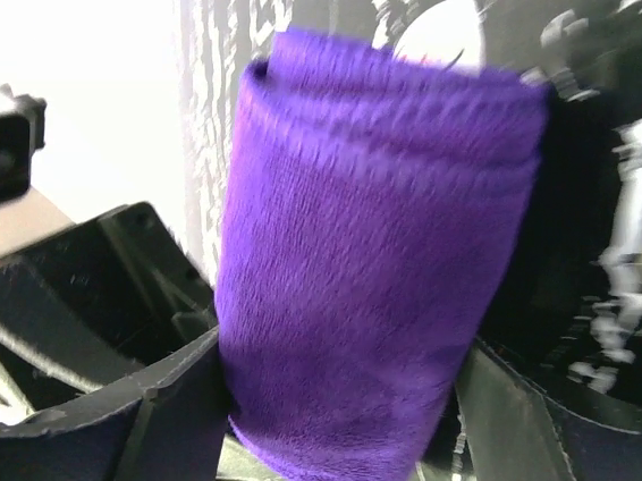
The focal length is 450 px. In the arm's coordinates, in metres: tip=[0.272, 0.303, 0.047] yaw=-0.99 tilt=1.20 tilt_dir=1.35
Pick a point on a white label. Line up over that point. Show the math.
White label: at (446, 39)
Going straight down, the gripper lands at: (426, 321)
Gap right in the image ≈ 0.013 m
Gap up in the image ≈ 0.096 m
Image right, in the arm's axes = (cos(yaw), sin(yaw)) = (cos(-0.99), sin(-0.99)) = (0.549, -0.836)
Image up, in the arm's axes = (-sin(yaw), cos(yaw)) = (0.836, 0.549)
Move = gap right · image right + gap up · image up = 0.013 · (0.549, -0.836) + 0.096 · (0.836, 0.549) = (0.087, 0.042) m
Target = tip + move = (0.272, 0.303) + (0.087, 0.042) = (0.359, 0.345) m
Length of the move = √(0.087² + 0.042²) = 0.097 m
Lined up before moving (within 0.02 m)? 0.097 ≥ 0.02, so no
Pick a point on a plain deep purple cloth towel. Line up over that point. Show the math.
Plain deep purple cloth towel: at (382, 173)
Going straight down, the gripper lands at: (426, 321)
Gap right in the image ≈ 0.057 m (measured parallel to the ground, though from here the point appears left of the landing spot)
Gap up in the image ≈ 0.048 m
Image right, in the arm's axes = (cos(yaw), sin(yaw)) = (cos(-0.99), sin(-0.99)) = (0.549, -0.836)
Image up, in the arm's axes = (-sin(yaw), cos(yaw)) = (0.836, 0.549)
Move = gap right · image right + gap up · image up = 0.057 · (0.549, -0.836) + 0.048 · (0.836, 0.549) = (0.071, -0.021) m
Target = tip + move = (0.272, 0.303) + (0.071, -0.021) = (0.343, 0.282) m
Length of the move = √(0.071² + (-0.021)²) = 0.074 m
Lined up before moving (within 0.02 m)? 0.074 ≥ 0.02, so no
